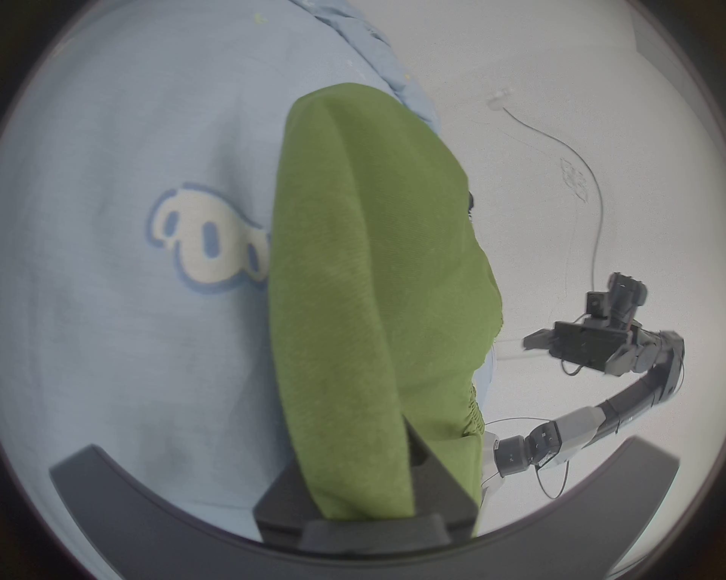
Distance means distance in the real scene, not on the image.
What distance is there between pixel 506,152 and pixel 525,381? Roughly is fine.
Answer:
103 centimetres
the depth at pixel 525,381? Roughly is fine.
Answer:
59 centimetres
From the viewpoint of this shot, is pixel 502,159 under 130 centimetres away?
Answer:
Yes
